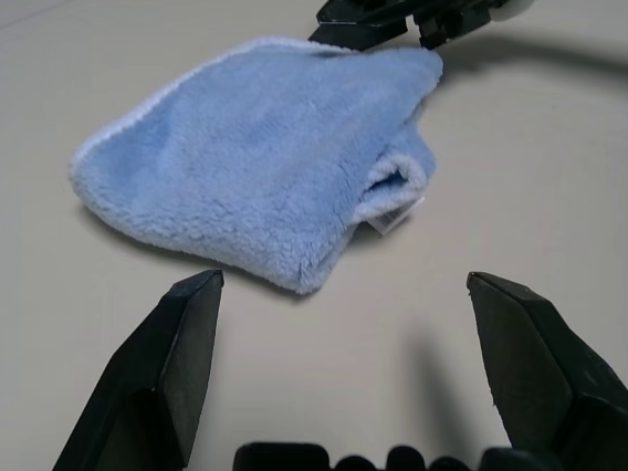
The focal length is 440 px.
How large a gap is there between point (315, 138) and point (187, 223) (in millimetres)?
67

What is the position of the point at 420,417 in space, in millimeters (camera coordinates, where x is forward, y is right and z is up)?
(146, 36, -61)

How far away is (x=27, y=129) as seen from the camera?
0.272 metres

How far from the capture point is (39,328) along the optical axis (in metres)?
0.168

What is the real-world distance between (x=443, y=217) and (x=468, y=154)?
60mm

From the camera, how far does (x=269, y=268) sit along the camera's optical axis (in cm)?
16.6

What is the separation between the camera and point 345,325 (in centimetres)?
17.1

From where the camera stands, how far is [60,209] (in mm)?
218

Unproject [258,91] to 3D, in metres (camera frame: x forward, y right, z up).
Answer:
(0.224, -0.029, 0.074)

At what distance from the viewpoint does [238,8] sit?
430 mm

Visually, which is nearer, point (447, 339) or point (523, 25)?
point (447, 339)

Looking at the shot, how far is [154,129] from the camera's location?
0.208 meters

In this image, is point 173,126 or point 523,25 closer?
point 173,126

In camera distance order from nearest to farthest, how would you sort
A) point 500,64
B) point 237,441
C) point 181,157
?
point 237,441 < point 181,157 < point 500,64

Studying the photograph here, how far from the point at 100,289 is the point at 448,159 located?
0.192 meters

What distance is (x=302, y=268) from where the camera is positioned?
16.3cm

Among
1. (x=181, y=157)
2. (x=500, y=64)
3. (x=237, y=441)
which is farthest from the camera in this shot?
(x=500, y=64)

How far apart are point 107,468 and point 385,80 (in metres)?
0.200

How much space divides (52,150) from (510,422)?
0.271 meters

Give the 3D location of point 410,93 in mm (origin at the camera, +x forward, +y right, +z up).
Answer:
(212, 46, 68)

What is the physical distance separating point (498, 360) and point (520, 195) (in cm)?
15.0

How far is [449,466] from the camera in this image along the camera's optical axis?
64 millimetres

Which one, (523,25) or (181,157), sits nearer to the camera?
(181,157)
